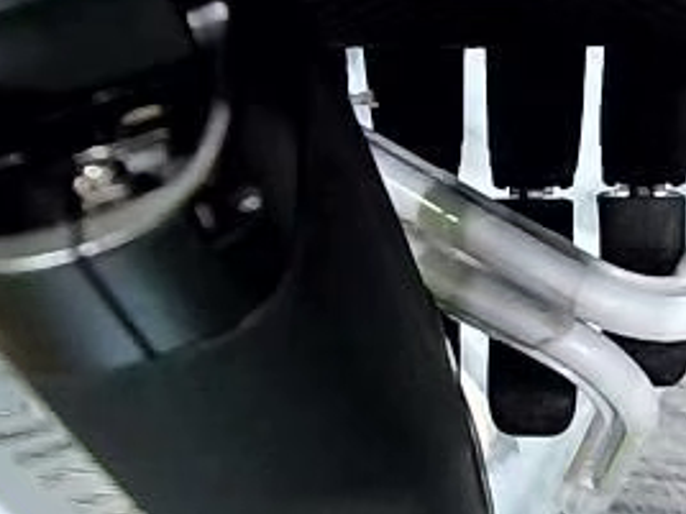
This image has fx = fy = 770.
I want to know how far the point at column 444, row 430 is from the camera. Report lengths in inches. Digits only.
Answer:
3.1
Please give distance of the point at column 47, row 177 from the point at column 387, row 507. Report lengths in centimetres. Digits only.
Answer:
4.3
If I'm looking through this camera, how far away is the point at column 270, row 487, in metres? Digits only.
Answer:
0.069
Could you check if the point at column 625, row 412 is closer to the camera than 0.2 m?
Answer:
yep
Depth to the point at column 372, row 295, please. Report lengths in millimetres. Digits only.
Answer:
67
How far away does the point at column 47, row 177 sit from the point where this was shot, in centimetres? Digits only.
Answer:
5.9
